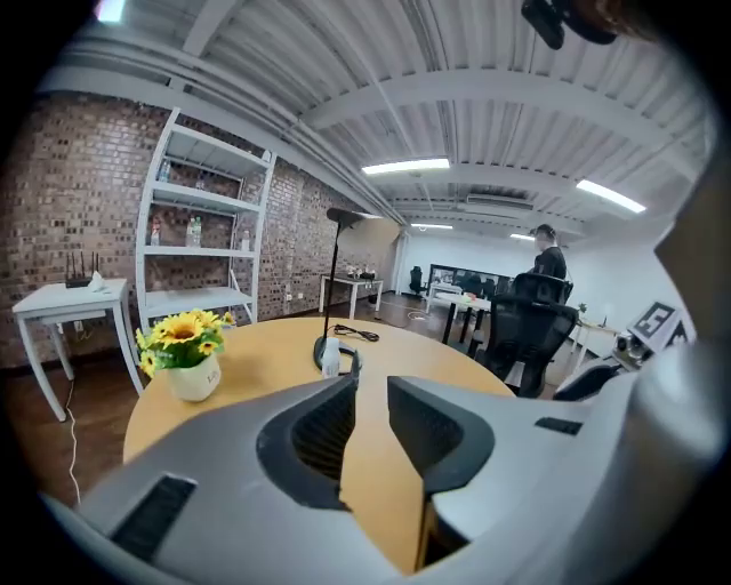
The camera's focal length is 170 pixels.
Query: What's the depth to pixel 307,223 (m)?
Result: 2.62
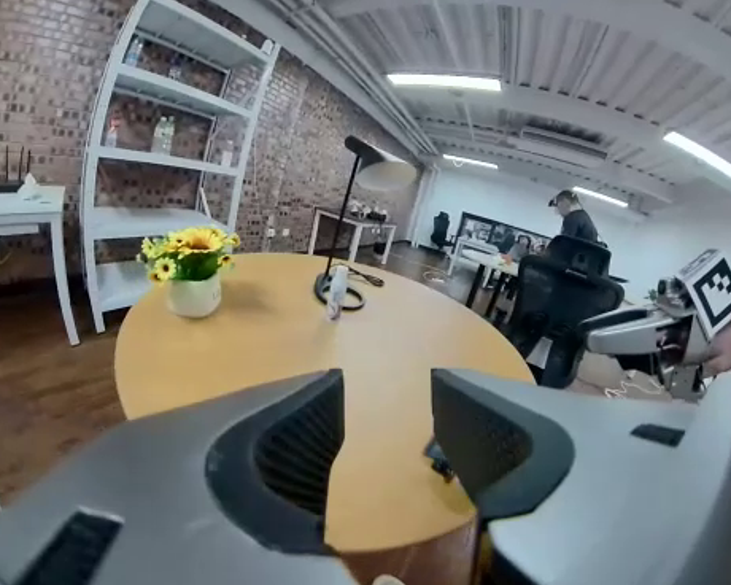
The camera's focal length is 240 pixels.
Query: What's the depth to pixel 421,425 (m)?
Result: 0.37
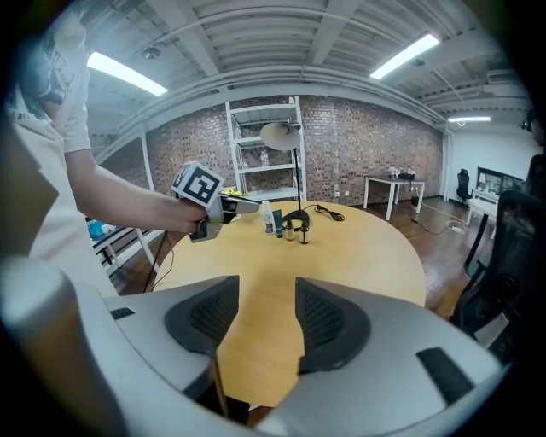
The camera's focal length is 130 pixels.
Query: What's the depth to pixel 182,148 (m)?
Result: 2.17
